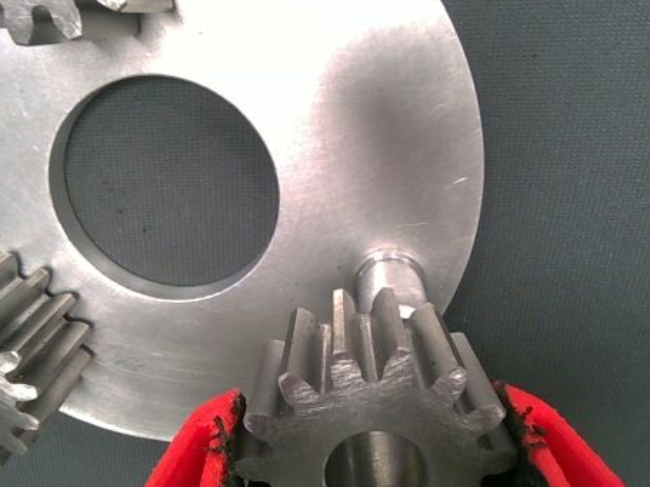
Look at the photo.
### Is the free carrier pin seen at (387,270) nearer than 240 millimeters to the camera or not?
yep

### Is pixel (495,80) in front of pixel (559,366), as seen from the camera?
yep

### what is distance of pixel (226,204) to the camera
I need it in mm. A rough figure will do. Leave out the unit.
128

